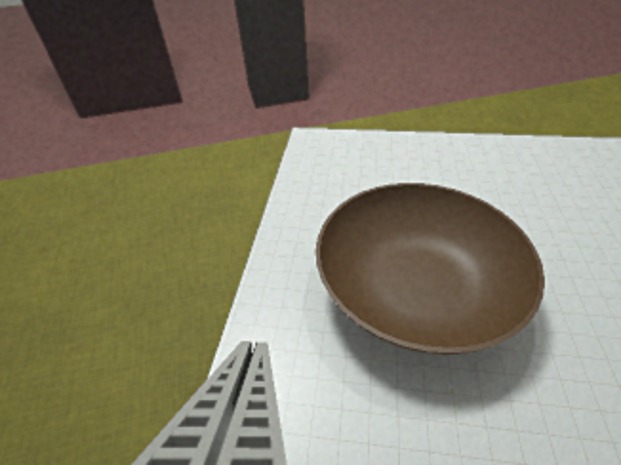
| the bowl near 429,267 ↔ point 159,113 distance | 192cm |
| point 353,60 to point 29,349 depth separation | 201cm |
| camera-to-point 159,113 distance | 191cm |
